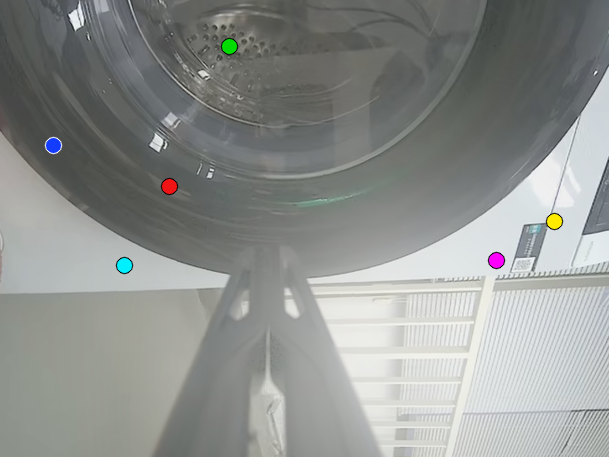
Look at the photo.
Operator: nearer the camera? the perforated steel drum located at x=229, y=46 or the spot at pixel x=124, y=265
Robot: The perforated steel drum located at x=229, y=46.
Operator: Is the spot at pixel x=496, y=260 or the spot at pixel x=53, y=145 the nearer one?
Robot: The spot at pixel x=53, y=145.
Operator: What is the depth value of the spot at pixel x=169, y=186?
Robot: 387 mm.
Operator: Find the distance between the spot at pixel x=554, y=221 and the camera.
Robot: 453 mm.
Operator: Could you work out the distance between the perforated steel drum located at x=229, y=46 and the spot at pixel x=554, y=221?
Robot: 345 mm.
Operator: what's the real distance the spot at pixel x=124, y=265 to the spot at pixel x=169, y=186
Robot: 149 mm.
